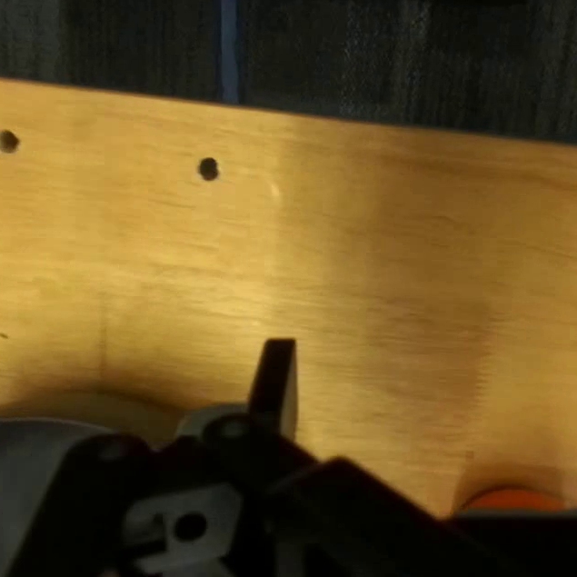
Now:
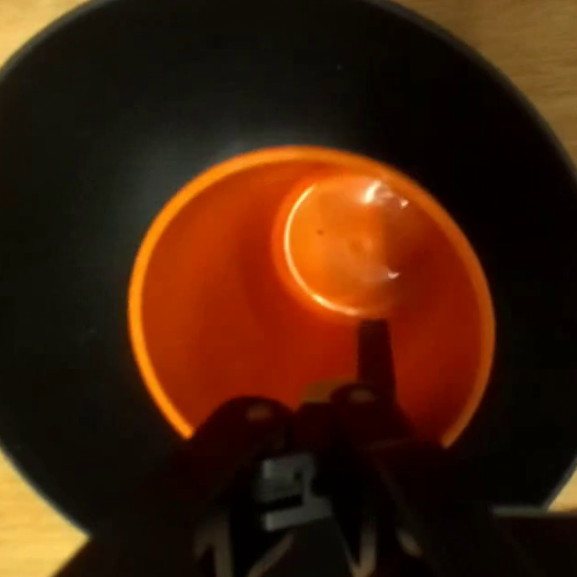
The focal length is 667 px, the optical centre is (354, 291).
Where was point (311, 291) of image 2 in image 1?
hidden
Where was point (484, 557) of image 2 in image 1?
on the gripper
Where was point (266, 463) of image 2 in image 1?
on the gripper
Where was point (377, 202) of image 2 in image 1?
hidden
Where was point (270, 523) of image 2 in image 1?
on the gripper
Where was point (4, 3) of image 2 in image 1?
out of view
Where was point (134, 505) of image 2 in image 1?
on the gripper
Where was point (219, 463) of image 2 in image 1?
on the gripper
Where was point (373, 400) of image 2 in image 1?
on the gripper
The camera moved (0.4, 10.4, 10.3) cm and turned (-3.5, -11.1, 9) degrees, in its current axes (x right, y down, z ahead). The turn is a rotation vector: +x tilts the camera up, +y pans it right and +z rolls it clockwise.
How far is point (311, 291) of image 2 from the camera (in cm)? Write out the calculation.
Match in image 1: hidden, so can't triangulate
Depth by eye ≈ 21.2 cm
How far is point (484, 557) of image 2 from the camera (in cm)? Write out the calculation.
Match in image 1: it moves with the camera, so can't triangulate
Depth by eye ≈ 7.6 cm
